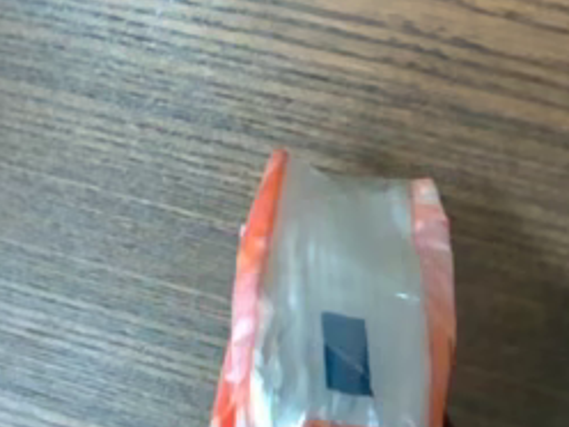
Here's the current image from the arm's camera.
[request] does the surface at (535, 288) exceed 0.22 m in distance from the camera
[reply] no
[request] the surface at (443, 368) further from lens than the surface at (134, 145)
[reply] no
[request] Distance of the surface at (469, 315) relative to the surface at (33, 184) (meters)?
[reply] distance from the surface at (33, 184) to the surface at (469, 315) is roughly 0.087 m
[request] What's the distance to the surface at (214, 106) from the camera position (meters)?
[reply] The surface at (214, 106) sits 0.137 m from the camera.
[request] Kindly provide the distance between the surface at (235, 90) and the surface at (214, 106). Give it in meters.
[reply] A string stretched from the surface at (235, 90) to the surface at (214, 106) would measure 0.005 m.
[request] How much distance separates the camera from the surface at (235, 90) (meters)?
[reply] The z-distance from the camera to the surface at (235, 90) is 0.135 m.
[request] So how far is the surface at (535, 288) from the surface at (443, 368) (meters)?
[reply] A string stretched from the surface at (535, 288) to the surface at (443, 368) would measure 0.051 m.
